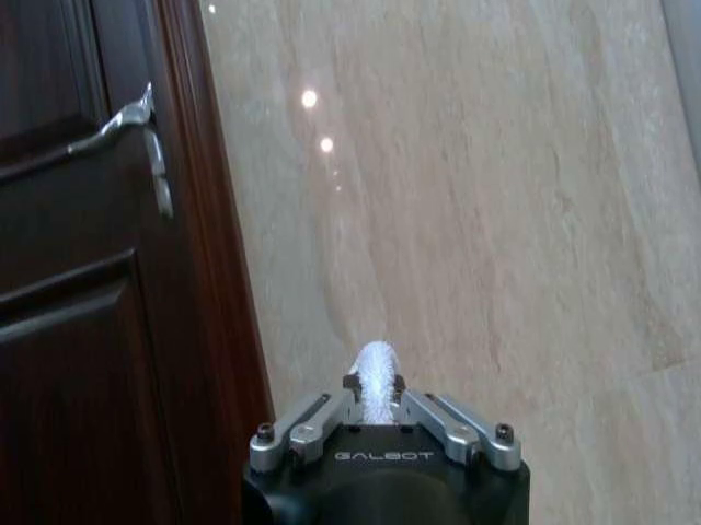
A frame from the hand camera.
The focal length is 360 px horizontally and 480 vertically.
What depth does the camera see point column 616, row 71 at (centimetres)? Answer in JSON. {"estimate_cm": 38.7}
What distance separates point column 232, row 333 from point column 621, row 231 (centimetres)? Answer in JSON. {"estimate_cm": 42.7}
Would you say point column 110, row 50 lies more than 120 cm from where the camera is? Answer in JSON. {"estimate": false}
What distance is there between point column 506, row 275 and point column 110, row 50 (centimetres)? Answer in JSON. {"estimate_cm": 57.8}
